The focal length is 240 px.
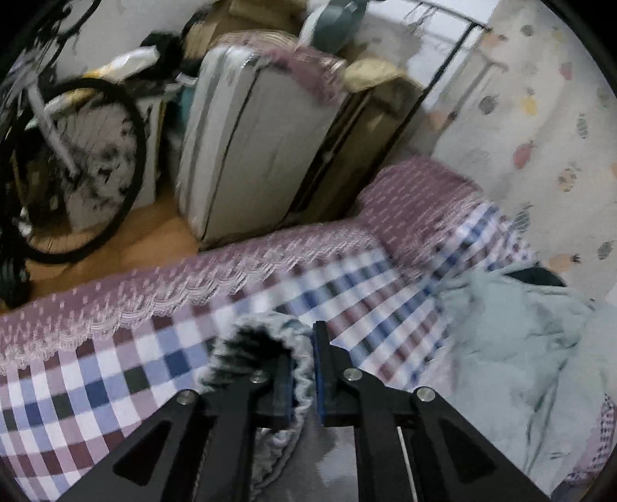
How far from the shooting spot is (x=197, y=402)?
61 mm

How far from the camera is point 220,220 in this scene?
77.8 centimetres

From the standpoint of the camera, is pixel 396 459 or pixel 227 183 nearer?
pixel 396 459

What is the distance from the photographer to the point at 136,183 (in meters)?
0.764

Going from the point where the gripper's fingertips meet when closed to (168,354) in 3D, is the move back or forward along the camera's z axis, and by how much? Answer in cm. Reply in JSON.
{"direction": "forward", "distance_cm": 6.6}

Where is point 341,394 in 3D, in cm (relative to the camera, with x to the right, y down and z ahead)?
(1.2, 4.3, 7.2)

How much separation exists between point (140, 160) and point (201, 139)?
0.366m

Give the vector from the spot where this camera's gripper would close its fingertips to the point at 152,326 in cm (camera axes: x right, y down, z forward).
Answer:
(-15.6, 2.3, 7.1)

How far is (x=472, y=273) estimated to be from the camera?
0.410m

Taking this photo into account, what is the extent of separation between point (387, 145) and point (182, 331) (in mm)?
942

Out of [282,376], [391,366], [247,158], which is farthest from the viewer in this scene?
[247,158]

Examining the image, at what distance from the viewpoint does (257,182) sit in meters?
0.724

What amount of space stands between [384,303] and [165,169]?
1.140 metres

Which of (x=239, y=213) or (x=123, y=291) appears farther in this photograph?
(x=239, y=213)

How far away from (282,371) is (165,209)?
107.5 cm

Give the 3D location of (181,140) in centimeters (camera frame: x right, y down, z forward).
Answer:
(-49.6, -51.1, 76.5)

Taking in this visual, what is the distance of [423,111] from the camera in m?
0.790

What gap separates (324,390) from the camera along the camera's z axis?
72 millimetres

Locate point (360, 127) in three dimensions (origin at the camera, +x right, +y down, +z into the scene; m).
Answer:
(0.207, -0.517, 0.755)

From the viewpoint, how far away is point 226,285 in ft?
0.894

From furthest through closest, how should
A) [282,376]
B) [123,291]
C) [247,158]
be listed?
[247,158], [123,291], [282,376]

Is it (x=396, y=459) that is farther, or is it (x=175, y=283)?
(x=175, y=283)

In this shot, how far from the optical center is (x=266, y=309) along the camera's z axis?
0.925 feet

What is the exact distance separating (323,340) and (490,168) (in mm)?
1036

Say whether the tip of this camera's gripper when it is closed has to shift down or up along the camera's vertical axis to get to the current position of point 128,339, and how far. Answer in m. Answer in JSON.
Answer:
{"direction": "down", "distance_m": 0.034}

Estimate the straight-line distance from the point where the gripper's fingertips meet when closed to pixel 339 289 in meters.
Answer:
0.237

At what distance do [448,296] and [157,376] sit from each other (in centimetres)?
52.1
